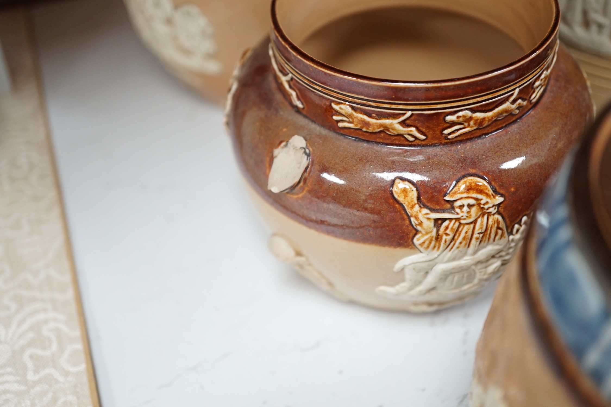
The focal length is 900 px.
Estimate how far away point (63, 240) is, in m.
0.406
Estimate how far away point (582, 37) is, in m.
0.363
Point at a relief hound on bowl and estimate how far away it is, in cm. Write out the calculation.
Location: (375, 122)
Endpoints: (331, 106), (425, 135)
Size in the image = sqrt((425 - 331)^2 + (135 - 106)^2) = 98 px
Real size ≈ 3.2 cm
Distance = focal length * real size / size in the image = 900 * 3.2 / 98 = 29.4 cm
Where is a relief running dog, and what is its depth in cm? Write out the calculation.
Location: (482, 116)
Endpoints: (443, 132), (525, 100)
Size in the image = sqrt((525 - 443)^2 + (132 - 100)^2) = 88 px
Real size ≈ 2.8 cm
Distance = focal length * real size / size in the image = 900 * 2.8 / 88 = 28.6 cm
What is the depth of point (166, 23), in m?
0.411
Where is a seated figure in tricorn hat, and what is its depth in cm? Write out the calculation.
Location: (452, 240)
Endpoints: (399, 297), (495, 193)
Size in the image = sqrt((495 - 399)^2 + (297 - 193)^2) = 142 px
Real size ≈ 4.7 cm
Distance = focal length * real size / size in the image = 900 * 4.7 / 142 = 29.8 cm
